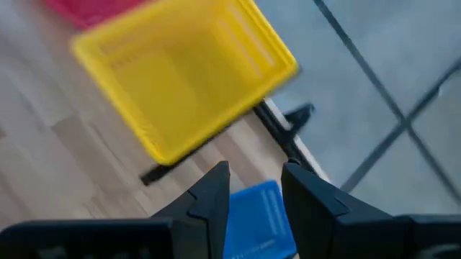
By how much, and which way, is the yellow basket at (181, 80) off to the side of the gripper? 2.7 inches to the left
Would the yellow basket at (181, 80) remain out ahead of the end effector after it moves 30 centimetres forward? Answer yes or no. no
